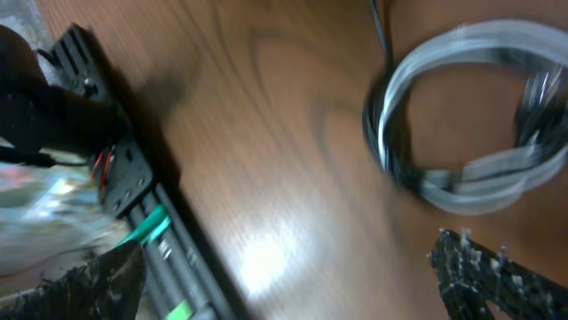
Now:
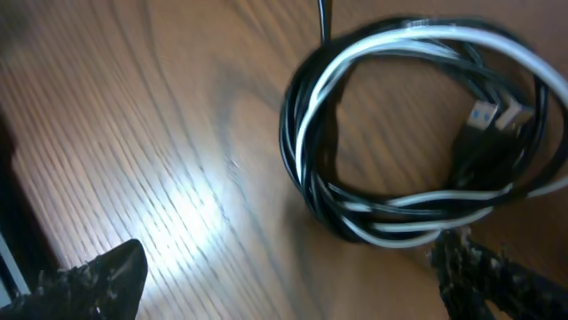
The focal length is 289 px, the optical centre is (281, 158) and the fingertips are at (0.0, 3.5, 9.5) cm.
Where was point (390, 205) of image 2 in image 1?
[466, 169]
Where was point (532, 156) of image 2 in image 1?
out of view
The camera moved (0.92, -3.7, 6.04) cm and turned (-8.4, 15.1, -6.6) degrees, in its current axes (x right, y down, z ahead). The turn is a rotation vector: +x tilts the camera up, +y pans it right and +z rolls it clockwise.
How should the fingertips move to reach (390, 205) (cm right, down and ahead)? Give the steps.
In image 1: (466, 169)
Lens distortion: small
With the camera's turn undone = (466, 169) rotated by (8.4, -15.1, 6.6) degrees = (373, 142)
Shift in y = 142 - 205 = -63 px
Pixels from centre = 142 - 158 = -16 px
Depth = (focal length * move down - pixels from centre * move ahead) / shift = (289 * (-3.7) - (-16) * 6.04) / (-63) = (-1069.3 - (-96.64)) / (-63) = -972.66 / (-63) = 15.4 cm
Right of the camera = (x - centre x) * depth / focal length = (390 - 281) * 15.4 / 289 = 5.8 cm
Down from the camera = (y - centre y) * depth / focal length = (205 - 158) * 15.4 / 289 = 2.5 cm
Offset = (right, down, depth) - fingertips = (5.8, 2.5, 15.4) - (0.0, 3.5, 9.5) = (5.8, -1.0, 5.9) cm
Between the fingers? no
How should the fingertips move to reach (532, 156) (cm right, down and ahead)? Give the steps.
In image 1: out of view, so can't triangulate
Estimated depth ≈ 15.2 cm
Right of the camera ≈ 13.4 cm
Down from the camera ≈ -0.1 cm
Offset = (right, down, depth) - fingertips = (13.4, -0.1, 15.2) - (0.0, 3.5, 9.5) = (13.4, -3.6, 5.7) cm
Between the fingers? no
